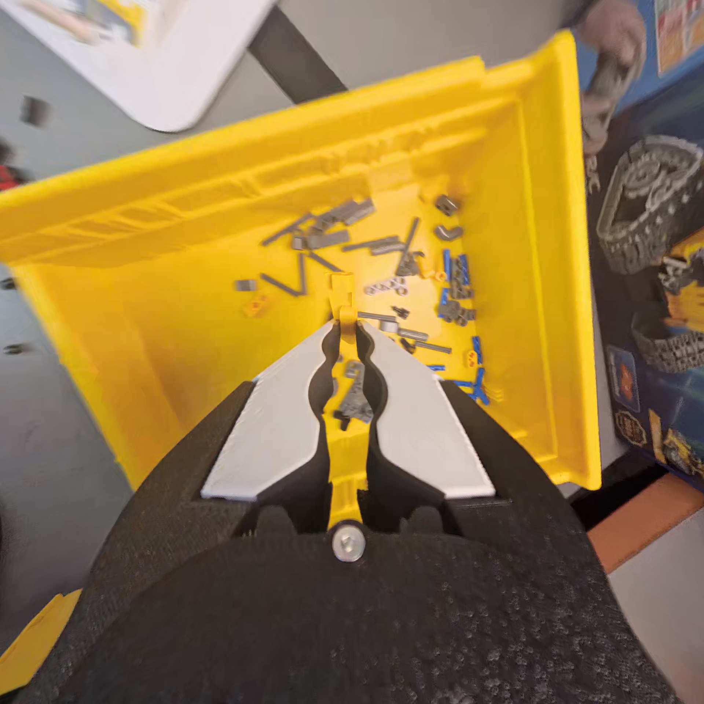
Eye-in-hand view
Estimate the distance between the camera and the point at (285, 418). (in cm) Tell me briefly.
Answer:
8.2 cm from the camera.
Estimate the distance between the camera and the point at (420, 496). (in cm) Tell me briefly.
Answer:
6.6 cm from the camera.
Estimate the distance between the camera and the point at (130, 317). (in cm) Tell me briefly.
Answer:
22.5 cm from the camera.
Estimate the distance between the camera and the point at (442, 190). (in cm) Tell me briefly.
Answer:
21.5 cm from the camera.
